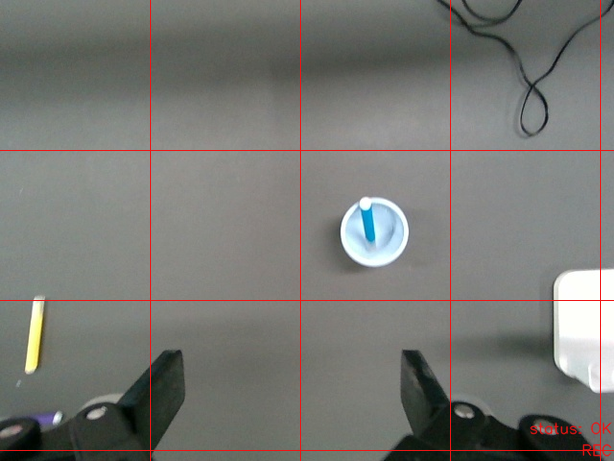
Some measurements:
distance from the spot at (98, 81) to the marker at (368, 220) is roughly 49 cm
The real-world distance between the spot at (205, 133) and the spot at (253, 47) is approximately 15 cm.
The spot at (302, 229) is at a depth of 60 cm.
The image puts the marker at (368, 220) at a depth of 51 cm.
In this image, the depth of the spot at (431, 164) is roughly 58 cm.
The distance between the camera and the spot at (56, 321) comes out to 64 cm.
